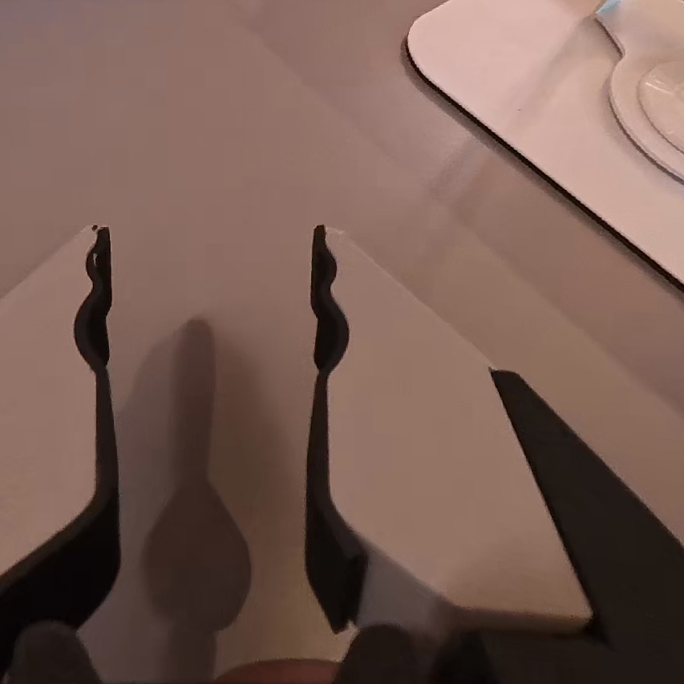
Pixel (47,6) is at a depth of 22.3 cm.
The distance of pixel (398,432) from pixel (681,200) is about 23.6 cm.
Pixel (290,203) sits 22.0 cm from the camera.
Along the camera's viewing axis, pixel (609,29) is 31.6 cm out.
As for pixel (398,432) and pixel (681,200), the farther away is pixel (681,200).
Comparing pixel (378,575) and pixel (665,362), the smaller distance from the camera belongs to pixel (378,575).
